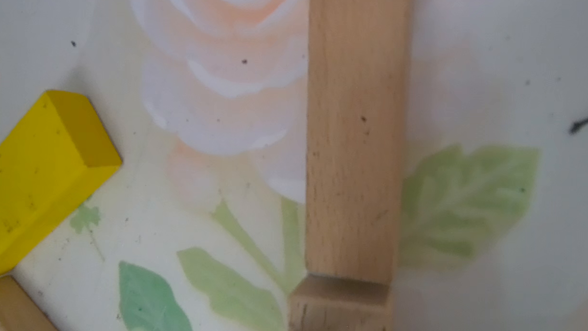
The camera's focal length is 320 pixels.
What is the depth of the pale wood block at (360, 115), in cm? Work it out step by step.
Actual size ~ 2.4 cm
Edge pixels: (307, 114), (405, 117)
Size in pixels = sqrt((405 - 307)**2 + (117 - 114)**2) = 98 px
Depth = focal length * actual size / size in pixels = 320 * 2.4 / 98 = 7.8 cm
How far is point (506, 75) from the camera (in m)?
0.08
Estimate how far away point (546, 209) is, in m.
0.08
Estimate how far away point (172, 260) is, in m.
0.12
